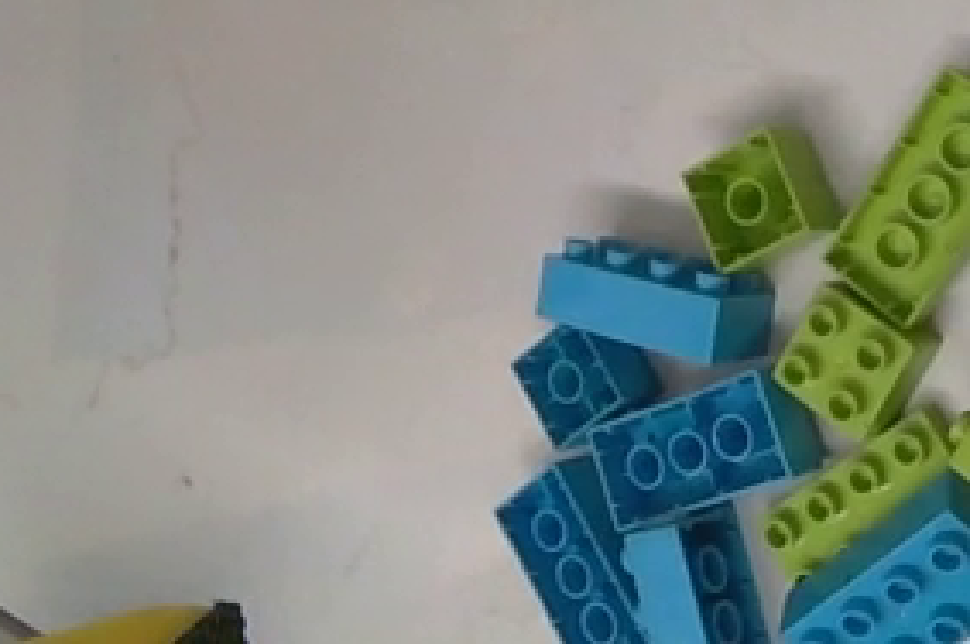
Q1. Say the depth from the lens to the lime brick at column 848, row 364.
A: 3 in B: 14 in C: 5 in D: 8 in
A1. B

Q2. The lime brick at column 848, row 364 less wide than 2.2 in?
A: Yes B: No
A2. A

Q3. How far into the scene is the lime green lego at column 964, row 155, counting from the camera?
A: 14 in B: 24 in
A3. A

